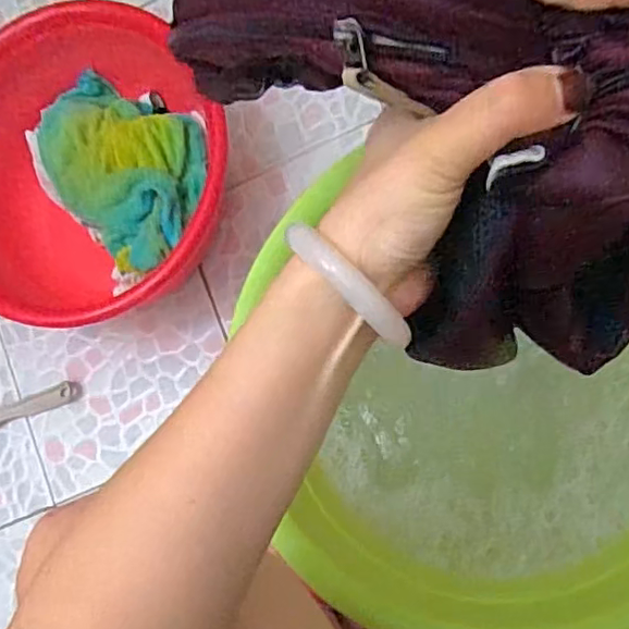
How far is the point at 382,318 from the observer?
26.4 cm

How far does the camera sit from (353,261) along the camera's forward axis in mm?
259

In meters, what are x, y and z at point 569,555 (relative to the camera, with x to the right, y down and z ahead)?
(0.258, 0.244, 0.588)

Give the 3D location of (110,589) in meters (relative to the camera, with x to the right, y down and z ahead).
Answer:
(-0.078, 0.107, 0.232)

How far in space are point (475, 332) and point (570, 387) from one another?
0.399 meters

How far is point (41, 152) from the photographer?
850 mm

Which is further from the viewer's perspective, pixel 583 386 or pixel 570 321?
pixel 583 386

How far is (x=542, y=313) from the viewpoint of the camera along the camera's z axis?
0.972 ft

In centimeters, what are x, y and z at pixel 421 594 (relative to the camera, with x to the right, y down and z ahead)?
(11.4, 29.5, 61.3)

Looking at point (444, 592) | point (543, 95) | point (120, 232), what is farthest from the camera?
point (120, 232)

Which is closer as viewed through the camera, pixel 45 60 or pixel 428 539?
pixel 428 539

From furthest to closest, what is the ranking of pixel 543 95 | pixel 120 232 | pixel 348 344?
pixel 120 232 > pixel 348 344 > pixel 543 95

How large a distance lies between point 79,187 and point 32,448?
1.137 feet

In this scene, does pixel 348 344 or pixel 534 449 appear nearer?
pixel 348 344

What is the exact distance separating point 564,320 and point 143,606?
0.735 feet

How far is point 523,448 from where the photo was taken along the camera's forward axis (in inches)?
25.14

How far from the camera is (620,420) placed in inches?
24.67

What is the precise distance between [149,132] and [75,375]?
32.3 centimetres

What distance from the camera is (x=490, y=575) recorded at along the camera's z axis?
1.987 feet

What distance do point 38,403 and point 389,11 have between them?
0.772 metres

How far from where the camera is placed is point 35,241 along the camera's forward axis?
2.904 ft

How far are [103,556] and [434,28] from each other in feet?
0.737

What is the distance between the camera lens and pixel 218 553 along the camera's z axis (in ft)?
0.833
